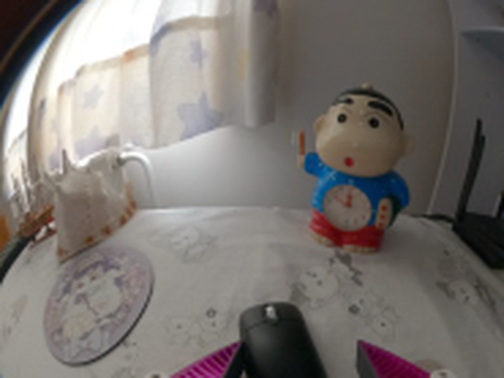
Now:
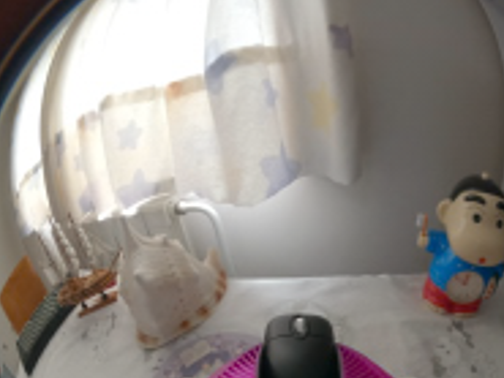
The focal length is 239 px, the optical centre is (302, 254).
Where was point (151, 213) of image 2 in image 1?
[97, 162]
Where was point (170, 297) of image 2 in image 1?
[80, 211]
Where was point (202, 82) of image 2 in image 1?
[148, 49]
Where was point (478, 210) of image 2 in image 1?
[343, 110]
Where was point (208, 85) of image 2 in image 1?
[150, 50]
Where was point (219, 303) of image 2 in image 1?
[122, 226]
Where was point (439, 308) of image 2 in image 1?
[323, 238]
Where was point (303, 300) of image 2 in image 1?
[186, 223]
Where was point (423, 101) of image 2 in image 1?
[351, 56]
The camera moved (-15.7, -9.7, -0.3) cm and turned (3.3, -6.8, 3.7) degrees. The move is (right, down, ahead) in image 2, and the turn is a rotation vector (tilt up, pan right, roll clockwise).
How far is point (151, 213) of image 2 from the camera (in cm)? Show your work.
Same point in image 1: (97, 162)
Lens distortion: too large to triangulate
Estimated depth ≈ 55.4 cm
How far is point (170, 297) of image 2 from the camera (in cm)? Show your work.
Same point in image 1: (80, 211)
Lens distortion: too large to triangulate
Estimated depth ≈ 31.0 cm
